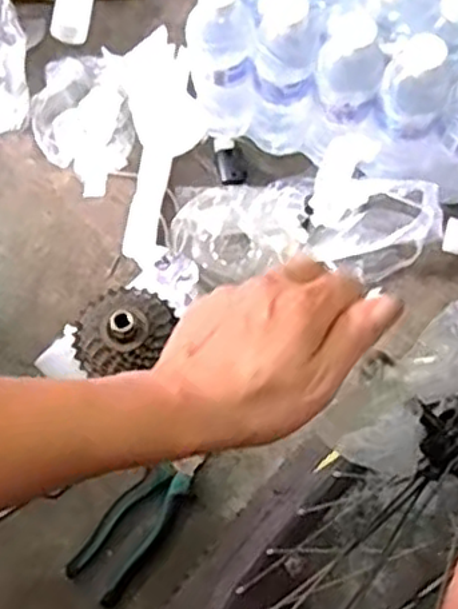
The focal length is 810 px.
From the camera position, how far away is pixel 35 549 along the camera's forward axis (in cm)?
75.0

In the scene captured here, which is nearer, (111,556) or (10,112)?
(111,556)

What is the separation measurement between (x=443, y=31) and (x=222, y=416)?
0.485 m

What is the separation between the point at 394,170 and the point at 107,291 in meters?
0.324

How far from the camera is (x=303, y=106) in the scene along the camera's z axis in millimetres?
808

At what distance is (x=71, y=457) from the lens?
14.32 inches

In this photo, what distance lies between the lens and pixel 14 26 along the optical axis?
34.89 inches

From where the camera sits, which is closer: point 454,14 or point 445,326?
point 445,326

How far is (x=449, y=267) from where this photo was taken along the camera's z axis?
2.875 ft

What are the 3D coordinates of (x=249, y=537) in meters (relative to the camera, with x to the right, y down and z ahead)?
(0.017, 0.198, 0.688)

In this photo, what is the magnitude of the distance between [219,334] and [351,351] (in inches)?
2.73

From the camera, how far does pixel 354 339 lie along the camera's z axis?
0.424m

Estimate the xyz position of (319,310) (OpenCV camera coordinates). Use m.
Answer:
(0.047, 0.003, 0.423)

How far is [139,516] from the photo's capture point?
75.9 cm

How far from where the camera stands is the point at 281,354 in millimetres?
402

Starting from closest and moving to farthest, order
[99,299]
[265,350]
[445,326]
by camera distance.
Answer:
[265,350], [445,326], [99,299]

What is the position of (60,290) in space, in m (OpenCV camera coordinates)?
(-0.175, -0.014, 0.846)

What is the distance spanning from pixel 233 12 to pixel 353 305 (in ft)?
1.253

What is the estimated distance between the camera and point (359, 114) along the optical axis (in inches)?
30.27

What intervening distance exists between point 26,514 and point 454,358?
47.3 centimetres

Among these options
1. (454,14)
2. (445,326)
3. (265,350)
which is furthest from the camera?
(454,14)

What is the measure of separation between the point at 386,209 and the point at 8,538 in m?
0.500

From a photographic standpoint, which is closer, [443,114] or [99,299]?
[443,114]
